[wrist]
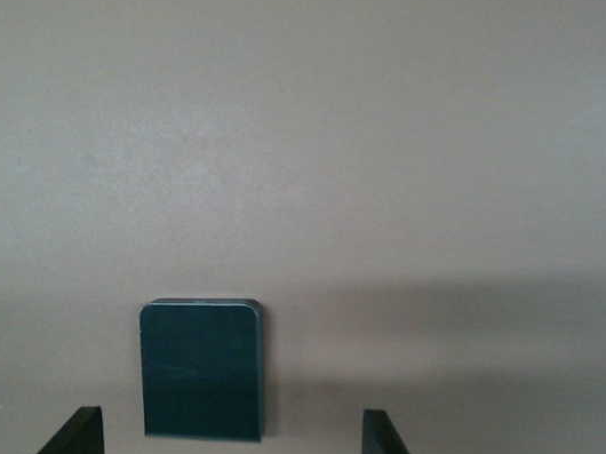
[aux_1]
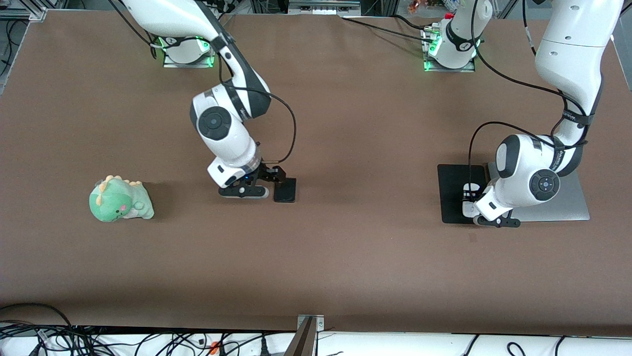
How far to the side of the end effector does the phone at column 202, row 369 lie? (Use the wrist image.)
left: 25 mm
